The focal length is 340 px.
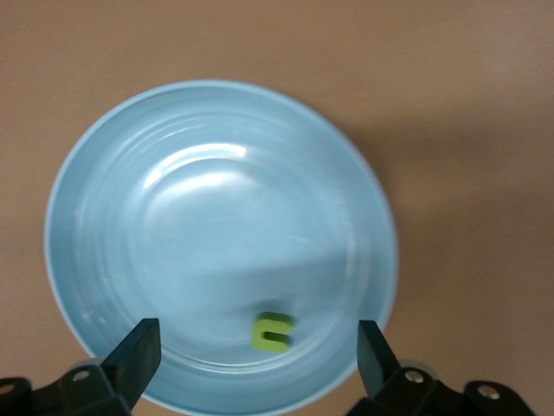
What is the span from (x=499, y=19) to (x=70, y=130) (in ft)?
0.826

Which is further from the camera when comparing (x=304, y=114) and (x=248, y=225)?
(x=248, y=225)

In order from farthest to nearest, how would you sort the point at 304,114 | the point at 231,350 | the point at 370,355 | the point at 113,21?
the point at 231,350
the point at 113,21
the point at 304,114
the point at 370,355

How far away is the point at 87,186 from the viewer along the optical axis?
0.195m

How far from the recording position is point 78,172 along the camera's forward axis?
0.188 metres

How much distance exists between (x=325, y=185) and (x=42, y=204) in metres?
0.183

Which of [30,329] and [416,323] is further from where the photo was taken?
[30,329]

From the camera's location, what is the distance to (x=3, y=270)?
22.9 cm

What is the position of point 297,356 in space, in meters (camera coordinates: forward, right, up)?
(0.212, 0.011, -0.092)

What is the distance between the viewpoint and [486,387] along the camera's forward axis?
3.79 inches

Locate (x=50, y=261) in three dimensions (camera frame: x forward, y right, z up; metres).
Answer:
(0.194, -0.134, -0.029)

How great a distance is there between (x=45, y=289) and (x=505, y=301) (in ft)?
0.989

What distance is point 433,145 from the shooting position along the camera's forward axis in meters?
0.190

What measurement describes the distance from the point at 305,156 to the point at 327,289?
8.2 centimetres

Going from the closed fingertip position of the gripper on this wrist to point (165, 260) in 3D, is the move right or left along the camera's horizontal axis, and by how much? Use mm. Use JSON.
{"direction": "left", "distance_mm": 62}

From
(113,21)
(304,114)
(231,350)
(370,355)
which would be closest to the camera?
(370,355)

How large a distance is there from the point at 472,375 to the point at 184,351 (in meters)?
0.188

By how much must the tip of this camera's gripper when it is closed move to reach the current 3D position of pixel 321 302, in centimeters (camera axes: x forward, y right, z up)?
(4.4, 3.6, 0.6)

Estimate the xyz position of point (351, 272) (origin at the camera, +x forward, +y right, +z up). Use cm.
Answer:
(19.9, 4.3, -3.6)

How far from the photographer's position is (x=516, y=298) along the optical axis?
203 mm

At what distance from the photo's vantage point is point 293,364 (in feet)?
0.695

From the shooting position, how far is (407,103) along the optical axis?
187 millimetres

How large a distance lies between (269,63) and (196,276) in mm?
135

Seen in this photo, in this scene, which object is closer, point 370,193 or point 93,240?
point 370,193

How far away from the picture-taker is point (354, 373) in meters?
0.222

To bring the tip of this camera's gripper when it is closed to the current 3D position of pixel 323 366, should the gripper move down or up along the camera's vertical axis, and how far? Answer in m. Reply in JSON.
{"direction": "down", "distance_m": 0.032}

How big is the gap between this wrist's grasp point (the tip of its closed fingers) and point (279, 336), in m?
0.052
